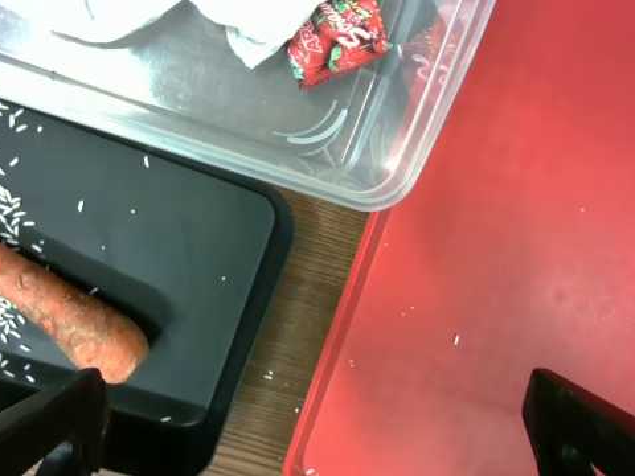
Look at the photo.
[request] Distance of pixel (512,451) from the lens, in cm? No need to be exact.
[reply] 32 cm, roughly.
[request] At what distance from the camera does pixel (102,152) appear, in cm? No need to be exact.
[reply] 25 cm from the camera.
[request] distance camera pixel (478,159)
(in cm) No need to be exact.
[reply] Around 27 cm.
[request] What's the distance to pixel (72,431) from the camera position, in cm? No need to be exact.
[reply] Looks like 8 cm.
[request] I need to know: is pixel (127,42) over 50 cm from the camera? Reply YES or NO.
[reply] NO
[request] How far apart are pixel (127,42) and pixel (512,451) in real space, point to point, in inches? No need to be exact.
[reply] My estimate is 15 in.
